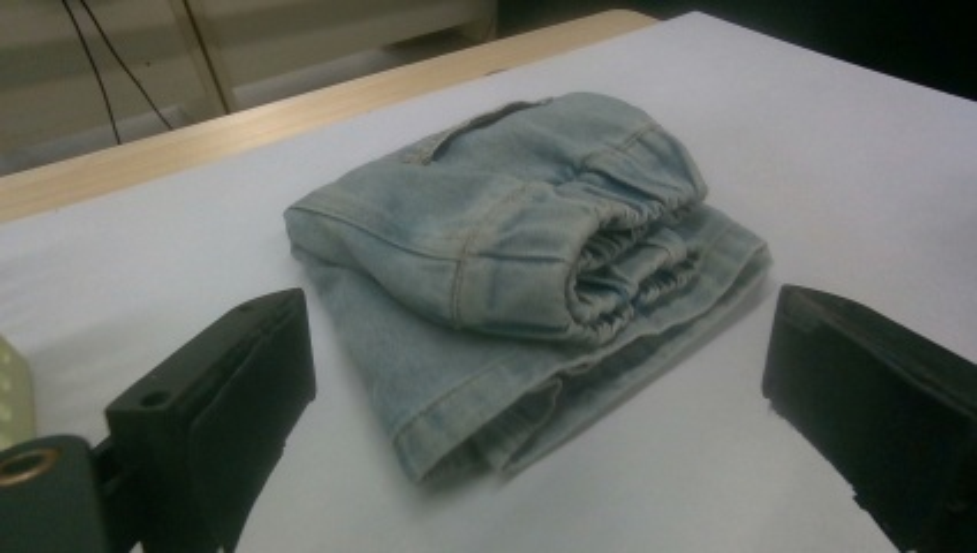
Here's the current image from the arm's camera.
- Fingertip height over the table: 10 centimetres
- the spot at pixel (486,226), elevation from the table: 6 centimetres
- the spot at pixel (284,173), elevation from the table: 0 centimetres
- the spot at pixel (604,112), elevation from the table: 6 centimetres
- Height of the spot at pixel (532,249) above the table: 6 centimetres
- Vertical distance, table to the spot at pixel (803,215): 0 centimetres
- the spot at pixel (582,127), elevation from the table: 5 centimetres
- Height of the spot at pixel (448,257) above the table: 5 centimetres
